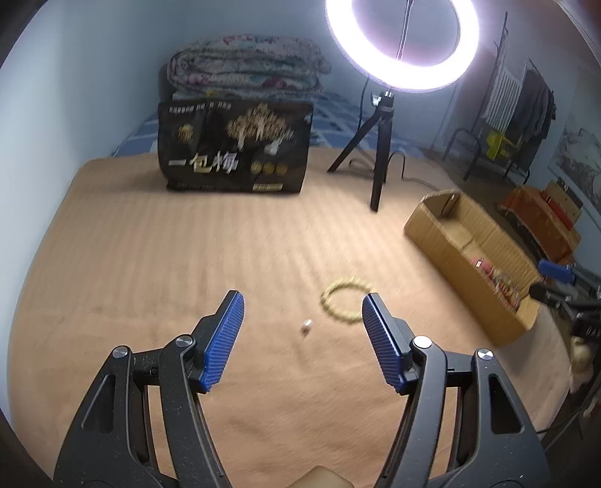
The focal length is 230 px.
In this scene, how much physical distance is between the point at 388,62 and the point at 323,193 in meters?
0.247

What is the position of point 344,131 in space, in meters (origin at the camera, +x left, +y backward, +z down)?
(-0.146, -0.715, -0.357)

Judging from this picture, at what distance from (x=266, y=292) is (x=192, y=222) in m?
0.147

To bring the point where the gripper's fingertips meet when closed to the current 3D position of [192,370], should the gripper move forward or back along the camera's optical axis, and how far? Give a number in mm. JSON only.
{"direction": "back", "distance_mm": 69}

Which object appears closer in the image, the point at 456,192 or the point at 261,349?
the point at 261,349

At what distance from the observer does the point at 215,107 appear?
272mm

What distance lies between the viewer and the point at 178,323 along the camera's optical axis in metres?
0.194

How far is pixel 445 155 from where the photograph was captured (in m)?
1.698

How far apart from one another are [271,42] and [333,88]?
2.505 feet

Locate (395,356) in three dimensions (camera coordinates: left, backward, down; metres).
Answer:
(-0.033, -0.068, 0.041)

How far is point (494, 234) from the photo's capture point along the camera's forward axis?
32.2 centimetres

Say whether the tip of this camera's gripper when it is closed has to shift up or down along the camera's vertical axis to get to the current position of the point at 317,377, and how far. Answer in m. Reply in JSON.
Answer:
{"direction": "down", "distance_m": 0.093}

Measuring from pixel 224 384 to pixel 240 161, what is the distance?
0.962 feet

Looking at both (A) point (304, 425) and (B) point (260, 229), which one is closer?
(A) point (304, 425)

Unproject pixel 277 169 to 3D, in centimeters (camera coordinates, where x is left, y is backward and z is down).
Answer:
(3.6, -33.7, -10.2)

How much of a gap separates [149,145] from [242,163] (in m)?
0.360

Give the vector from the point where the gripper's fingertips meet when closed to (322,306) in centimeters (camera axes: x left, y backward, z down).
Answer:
(-2.3, -10.6, 3.9)

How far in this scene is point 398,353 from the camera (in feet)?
0.223

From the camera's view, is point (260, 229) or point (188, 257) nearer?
point (188, 257)

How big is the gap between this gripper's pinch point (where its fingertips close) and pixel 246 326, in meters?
0.107

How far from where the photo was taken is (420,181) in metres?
0.511

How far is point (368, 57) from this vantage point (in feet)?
0.819

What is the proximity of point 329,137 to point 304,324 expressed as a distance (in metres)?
0.561

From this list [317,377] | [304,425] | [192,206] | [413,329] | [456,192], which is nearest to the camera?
[304,425]

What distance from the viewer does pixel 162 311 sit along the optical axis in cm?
19.7

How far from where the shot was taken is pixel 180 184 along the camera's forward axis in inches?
13.05

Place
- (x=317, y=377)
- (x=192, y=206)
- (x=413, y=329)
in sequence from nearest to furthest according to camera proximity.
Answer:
1. (x=317, y=377)
2. (x=413, y=329)
3. (x=192, y=206)
